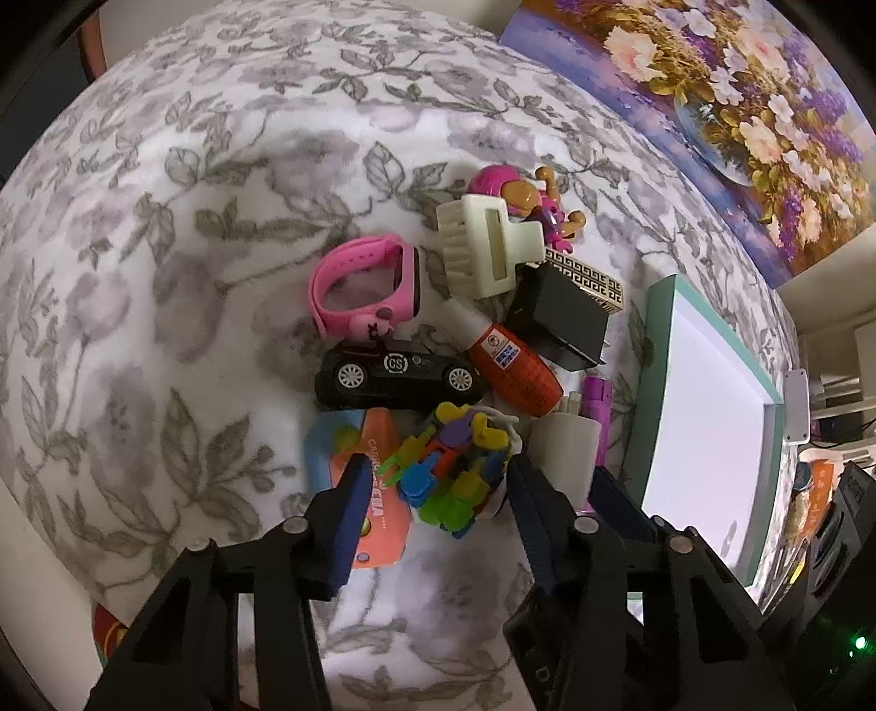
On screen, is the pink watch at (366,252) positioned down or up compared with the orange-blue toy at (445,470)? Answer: Up.
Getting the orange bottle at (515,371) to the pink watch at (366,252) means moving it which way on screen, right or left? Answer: Left.
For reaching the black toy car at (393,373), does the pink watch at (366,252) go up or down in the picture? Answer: Down.
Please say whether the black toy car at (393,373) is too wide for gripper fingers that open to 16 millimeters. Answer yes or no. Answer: Yes.
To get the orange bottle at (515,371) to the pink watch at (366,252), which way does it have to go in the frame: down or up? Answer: Up.
